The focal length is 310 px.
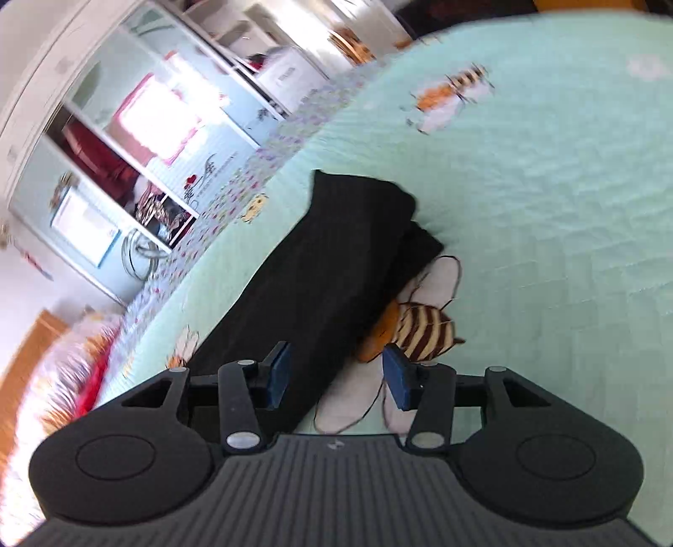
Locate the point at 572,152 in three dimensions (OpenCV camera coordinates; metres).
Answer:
(0.176, -0.093, 0.174)

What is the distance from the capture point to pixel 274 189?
0.644 m

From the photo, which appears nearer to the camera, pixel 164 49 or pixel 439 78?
pixel 439 78

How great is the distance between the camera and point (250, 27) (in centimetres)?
196.0

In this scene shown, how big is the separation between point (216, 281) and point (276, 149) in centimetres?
60.6

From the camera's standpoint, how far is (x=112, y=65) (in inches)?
55.39

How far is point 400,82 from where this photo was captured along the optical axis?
548mm

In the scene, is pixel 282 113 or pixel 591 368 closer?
pixel 591 368

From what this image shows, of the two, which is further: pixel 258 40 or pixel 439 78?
pixel 258 40

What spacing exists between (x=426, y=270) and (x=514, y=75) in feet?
0.988

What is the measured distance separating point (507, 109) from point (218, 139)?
2.149 metres

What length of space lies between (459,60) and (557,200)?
16.52 inches

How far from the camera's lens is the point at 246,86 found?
1867 millimetres

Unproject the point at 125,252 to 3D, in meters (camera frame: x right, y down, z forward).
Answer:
(-1.709, -0.185, 2.088)

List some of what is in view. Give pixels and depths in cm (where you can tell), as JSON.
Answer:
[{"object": "trousers", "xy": [332, 269]}, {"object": "bedspread", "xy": [425, 333], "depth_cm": 18.0}, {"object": "mint cover", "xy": [547, 211], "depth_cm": 16.7}]

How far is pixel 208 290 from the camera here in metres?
0.544

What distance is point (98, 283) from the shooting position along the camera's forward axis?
209.2cm

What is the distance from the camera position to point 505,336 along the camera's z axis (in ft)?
0.474
